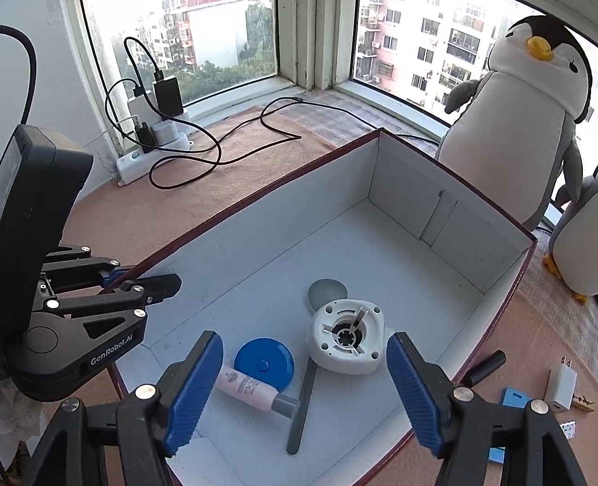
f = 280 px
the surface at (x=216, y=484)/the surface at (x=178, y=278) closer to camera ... The surface at (x=216, y=484).
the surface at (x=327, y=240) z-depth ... 308 millimetres.
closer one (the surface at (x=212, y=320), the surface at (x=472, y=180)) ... The surface at (x=212, y=320).
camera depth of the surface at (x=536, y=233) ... 325 millimetres.
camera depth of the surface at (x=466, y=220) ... 243 millimetres.
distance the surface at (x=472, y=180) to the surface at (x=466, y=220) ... 105 millimetres.
